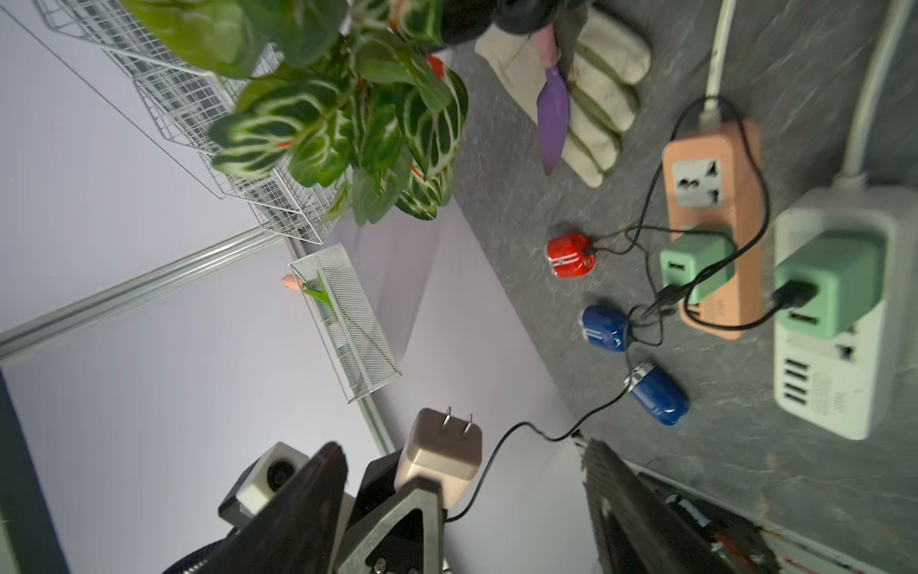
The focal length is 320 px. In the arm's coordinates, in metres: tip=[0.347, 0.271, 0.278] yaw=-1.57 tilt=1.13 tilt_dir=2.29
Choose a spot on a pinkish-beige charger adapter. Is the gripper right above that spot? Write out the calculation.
Pinkish-beige charger adapter: at (440, 447)
Spot straight below the gripper: right of the picture
Error right in the picture ≈ -0.010 m
Error up in the picture ≈ -0.088 m
Picture right, in the arm's axes = (cos(yaw), sin(yaw)) = (cos(-1.57), sin(-1.57)) = (0.001, -1.000)
Picture up, in the arm's axes = (-sin(yaw), cos(yaw)) = (1.000, 0.001)
Move = error right * picture right + error up * picture up = -0.010 * (0.001, -1.000) + (-0.088) * (1.000, 0.001) = (-0.088, 0.010) m
Target = tip + move = (0.347, 0.271) + (-0.088, 0.010) = (0.259, 0.281) m
Length of the move = sqrt((-0.088)^2 + 0.010^2) = 0.089 m
Lined up (within 0.02 m)? 0.089 >= 0.02, so no
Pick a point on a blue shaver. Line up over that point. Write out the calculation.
Blue shaver: at (658, 395)
Spot straight below the gripper: right of the picture
Error right in the picture ≈ 0.071 m (measured parallel to the ground, though from here the point appears left of the landing spot)
Error up in the picture ≈ -0.296 m
Picture right, in the arm's axes = (cos(yaw), sin(yaw)) = (cos(-1.57), sin(-1.57)) = (0.001, -1.000)
Picture up, in the arm's axes = (-sin(yaw), cos(yaw)) = (1.000, 0.001)
Move = error right * picture right + error up * picture up = 0.071 * (0.001, -1.000) + (-0.296) * (1.000, 0.001) = (-0.296, -0.071) m
Target = tip + move = (0.347, 0.271) + (-0.296, -0.071) = (0.051, 0.200) m
Length of the move = sqrt((-0.296)^2 + (-0.071)^2) = 0.304 m
Lined up before moving (within 0.02 m)? 0.304 >= 0.02, so no
